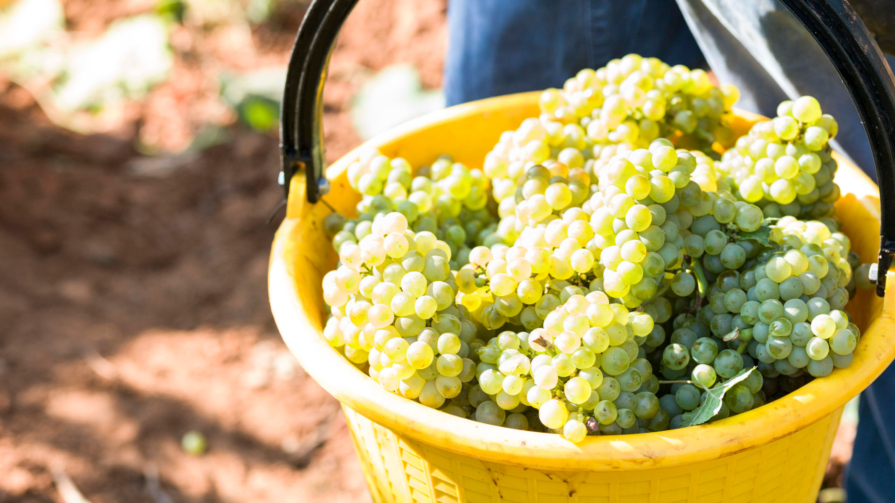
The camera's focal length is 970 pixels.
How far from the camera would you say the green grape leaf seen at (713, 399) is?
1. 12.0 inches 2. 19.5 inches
2.
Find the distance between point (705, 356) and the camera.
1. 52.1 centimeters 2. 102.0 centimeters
1.
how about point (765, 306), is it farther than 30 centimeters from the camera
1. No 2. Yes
2.
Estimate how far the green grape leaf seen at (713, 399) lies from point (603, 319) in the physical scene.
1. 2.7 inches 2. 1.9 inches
1.
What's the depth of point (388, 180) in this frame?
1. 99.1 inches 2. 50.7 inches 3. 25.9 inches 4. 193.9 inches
3.
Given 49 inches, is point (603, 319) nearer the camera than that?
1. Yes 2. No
1.
